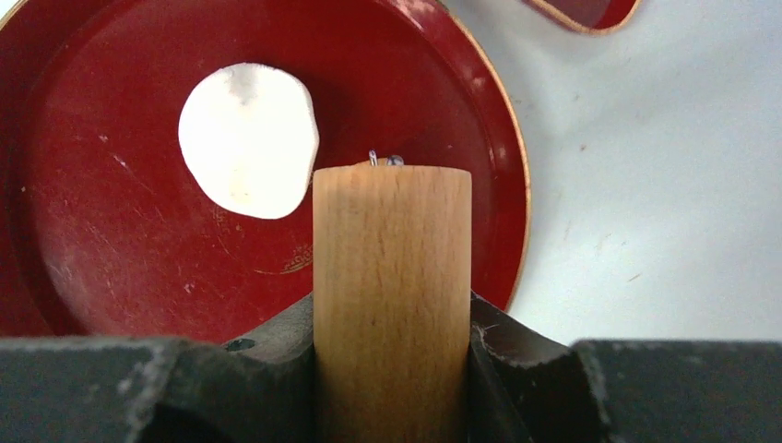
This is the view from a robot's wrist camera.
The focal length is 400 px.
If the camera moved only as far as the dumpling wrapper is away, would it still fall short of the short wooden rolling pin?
No
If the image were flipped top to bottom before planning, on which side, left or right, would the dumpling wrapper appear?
Left
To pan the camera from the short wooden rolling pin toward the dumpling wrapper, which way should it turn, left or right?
Left
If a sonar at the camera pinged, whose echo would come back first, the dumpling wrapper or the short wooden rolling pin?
The short wooden rolling pin
